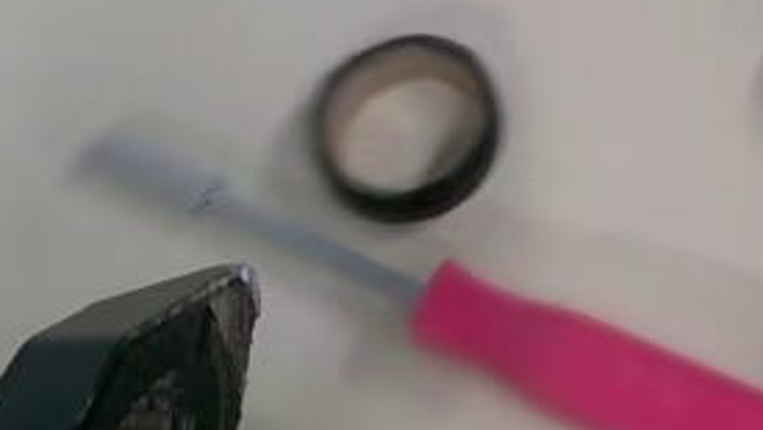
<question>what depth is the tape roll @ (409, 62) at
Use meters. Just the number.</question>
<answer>0.236</answer>
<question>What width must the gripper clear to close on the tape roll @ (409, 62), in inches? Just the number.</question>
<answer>1.6</answer>
